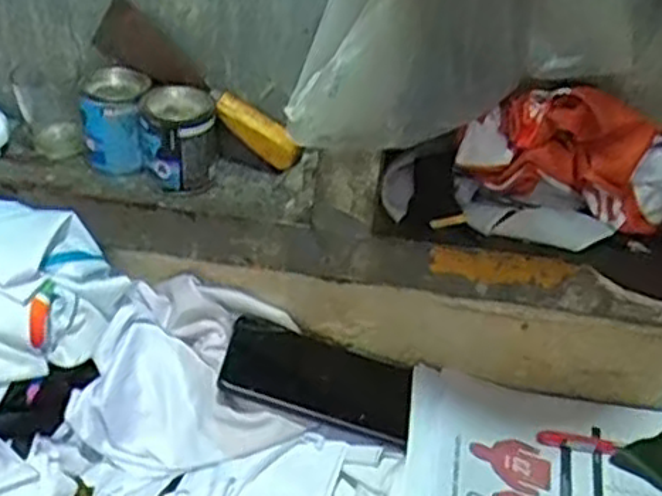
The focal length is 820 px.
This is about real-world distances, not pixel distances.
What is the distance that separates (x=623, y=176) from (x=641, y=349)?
138 mm

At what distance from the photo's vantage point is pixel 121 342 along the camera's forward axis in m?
0.630

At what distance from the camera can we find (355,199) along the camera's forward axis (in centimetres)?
57.3

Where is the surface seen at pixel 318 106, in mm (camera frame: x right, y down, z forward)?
(-7, -81, 472)

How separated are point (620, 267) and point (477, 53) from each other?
189mm

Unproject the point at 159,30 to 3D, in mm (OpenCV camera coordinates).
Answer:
(-123, -156, 593)

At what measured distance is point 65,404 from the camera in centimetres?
60.1

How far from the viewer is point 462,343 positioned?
0.659 metres

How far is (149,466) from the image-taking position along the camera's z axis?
61.5 centimetres

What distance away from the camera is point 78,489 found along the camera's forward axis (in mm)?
596

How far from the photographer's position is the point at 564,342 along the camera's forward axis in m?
0.639

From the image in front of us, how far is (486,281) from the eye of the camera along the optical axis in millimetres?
598

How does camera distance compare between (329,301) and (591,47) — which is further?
(329,301)

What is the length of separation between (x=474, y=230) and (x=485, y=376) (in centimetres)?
14.8

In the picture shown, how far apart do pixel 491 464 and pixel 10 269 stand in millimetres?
366

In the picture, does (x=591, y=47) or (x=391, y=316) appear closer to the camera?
(x=591, y=47)

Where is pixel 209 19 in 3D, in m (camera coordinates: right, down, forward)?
(-0.086, -0.161, 0.581)

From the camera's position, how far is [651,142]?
0.599 m

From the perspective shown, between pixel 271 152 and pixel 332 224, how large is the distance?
0.079 meters

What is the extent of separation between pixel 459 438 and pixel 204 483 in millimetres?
191

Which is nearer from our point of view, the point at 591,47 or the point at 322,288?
the point at 591,47
